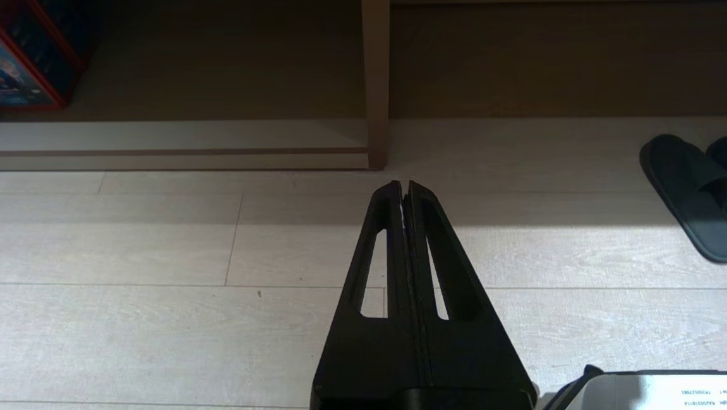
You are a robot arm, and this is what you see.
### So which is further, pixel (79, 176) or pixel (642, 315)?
Pixel (79, 176).

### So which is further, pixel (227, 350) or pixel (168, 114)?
Pixel (168, 114).

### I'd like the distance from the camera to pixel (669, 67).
Around 94 centimeters.

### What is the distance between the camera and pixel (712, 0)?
Around 103 centimeters.

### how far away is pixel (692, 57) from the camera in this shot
Around 95 centimeters.

